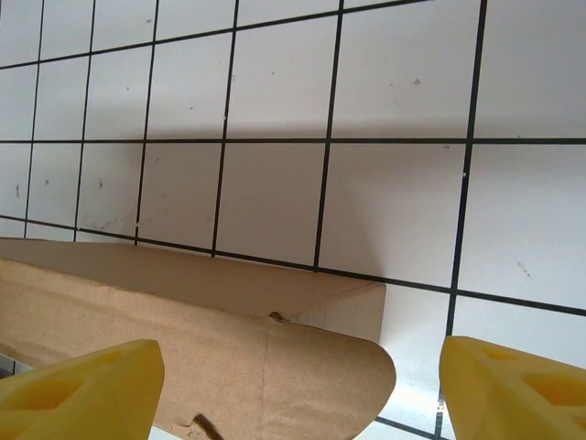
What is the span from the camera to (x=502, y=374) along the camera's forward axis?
0.069 m

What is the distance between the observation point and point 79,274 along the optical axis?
0.553 feet

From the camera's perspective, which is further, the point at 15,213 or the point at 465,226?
the point at 15,213

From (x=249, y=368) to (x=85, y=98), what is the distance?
415mm

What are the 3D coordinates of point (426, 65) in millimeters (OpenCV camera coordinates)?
(93, -110, 250)

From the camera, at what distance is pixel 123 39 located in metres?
0.385

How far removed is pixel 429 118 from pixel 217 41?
206 mm

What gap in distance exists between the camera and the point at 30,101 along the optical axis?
1.500 feet

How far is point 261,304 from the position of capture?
0.440ft

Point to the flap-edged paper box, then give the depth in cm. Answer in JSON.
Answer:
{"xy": [229, 339], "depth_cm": 12.0}

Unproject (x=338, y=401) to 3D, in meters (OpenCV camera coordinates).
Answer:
(0.014, 0.053, 0.107)

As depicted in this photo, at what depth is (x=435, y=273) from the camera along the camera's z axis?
0.245 m

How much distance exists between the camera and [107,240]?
38.8 cm

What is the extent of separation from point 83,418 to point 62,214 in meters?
0.435

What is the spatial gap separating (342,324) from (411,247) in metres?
0.108

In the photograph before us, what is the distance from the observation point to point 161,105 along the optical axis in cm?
35.8

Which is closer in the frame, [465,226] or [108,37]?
[465,226]

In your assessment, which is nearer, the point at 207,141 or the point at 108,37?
the point at 207,141
